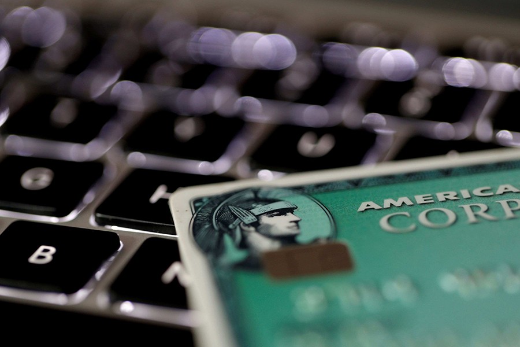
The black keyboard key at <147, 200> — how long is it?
19mm
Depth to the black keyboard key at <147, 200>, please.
124mm
